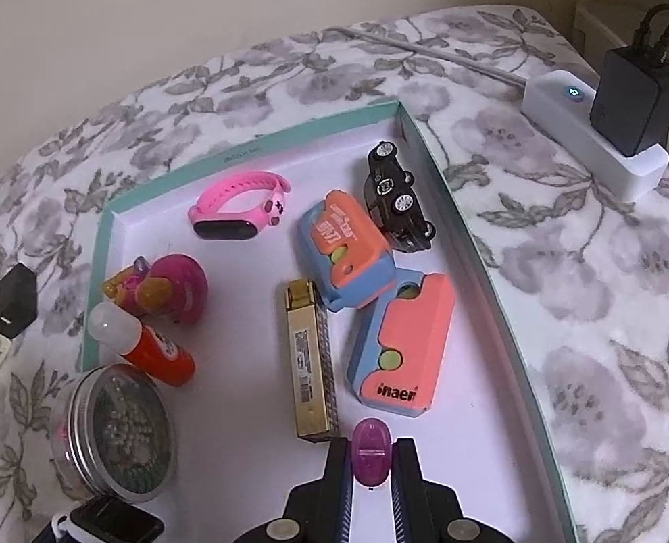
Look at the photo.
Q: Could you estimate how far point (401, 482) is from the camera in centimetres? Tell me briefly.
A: The depth is 9.0 centimeters.
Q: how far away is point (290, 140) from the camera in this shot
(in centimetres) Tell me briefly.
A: Around 28.5 centimeters.
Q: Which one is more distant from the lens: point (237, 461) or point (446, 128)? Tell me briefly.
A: Farther: point (446, 128)
